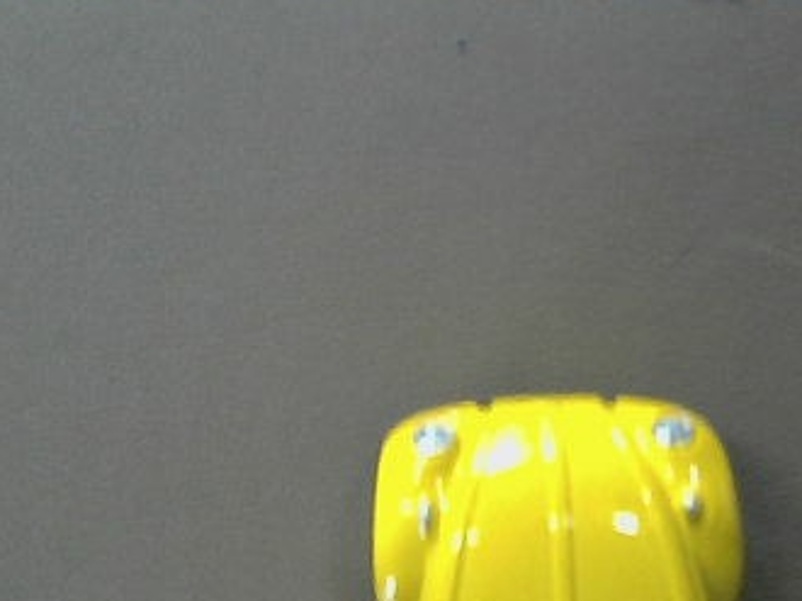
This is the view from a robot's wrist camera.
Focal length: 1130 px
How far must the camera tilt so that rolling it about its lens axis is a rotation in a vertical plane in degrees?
85

